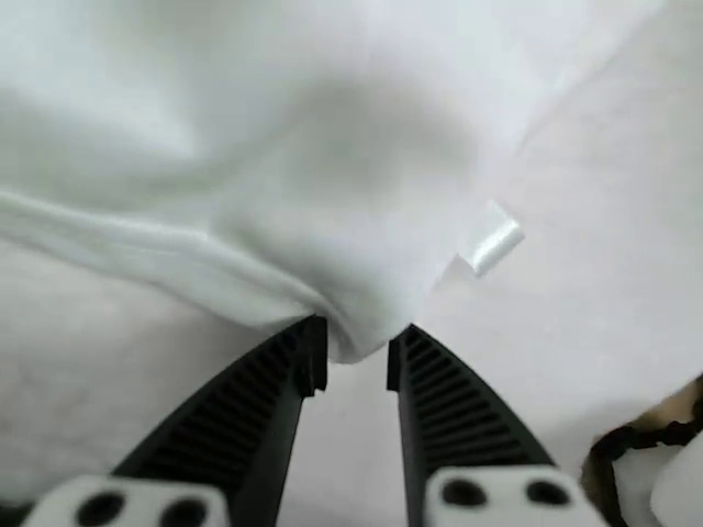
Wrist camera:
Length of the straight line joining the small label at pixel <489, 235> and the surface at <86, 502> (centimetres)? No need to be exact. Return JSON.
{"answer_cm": 11}
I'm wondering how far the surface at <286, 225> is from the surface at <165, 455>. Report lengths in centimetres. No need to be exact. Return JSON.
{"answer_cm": 7}
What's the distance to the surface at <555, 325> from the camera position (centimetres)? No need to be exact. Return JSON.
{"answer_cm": 15}
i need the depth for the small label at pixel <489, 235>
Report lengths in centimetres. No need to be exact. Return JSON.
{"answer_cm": 14}
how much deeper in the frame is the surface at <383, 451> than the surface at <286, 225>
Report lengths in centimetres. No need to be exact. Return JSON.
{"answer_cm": 3}
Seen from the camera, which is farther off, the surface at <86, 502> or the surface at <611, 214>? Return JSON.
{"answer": "surface at <611, 214>"}
